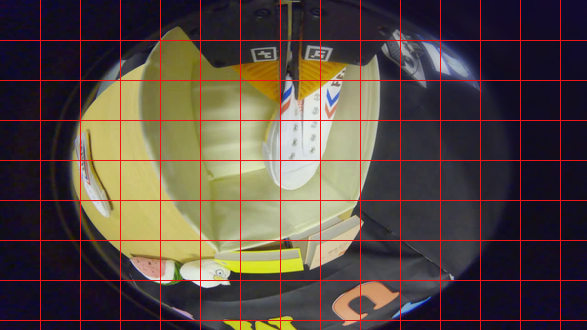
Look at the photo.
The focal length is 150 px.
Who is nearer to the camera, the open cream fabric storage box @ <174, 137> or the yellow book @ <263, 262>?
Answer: the open cream fabric storage box
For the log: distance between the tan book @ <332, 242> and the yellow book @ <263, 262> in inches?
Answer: 8.1 in
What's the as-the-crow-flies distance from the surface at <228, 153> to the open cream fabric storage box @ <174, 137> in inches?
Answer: 5.4 in
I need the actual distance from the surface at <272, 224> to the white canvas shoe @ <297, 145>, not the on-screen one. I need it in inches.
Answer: 4.3 in
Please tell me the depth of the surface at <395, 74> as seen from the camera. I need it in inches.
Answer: 20.5 in
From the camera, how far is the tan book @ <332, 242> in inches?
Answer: 13.2 in
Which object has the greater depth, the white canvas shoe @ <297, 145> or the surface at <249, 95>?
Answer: the surface at <249, 95>
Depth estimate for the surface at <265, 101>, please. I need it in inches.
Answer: 9.2 in
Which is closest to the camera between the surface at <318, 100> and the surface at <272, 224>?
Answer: the surface at <318, 100>
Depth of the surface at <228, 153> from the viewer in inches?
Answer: 9.7 in
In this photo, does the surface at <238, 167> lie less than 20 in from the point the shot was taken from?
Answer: yes
